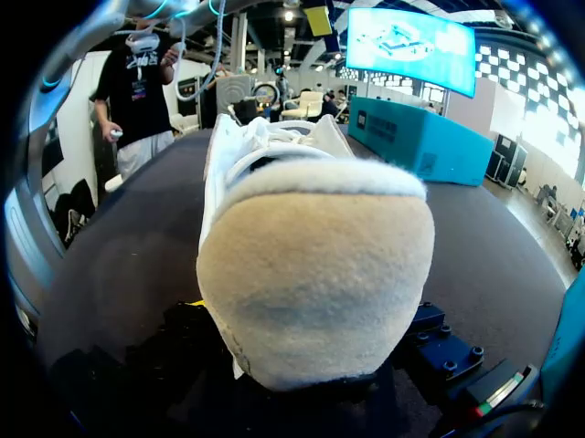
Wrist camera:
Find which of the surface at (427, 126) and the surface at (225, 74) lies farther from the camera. The surface at (225, 74)
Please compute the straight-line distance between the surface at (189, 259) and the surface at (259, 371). 14.6cm
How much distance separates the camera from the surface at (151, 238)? 17.4cm
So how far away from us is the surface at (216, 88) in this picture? 219.2cm
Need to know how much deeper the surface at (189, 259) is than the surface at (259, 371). 11.0cm
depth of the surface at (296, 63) 391.7cm
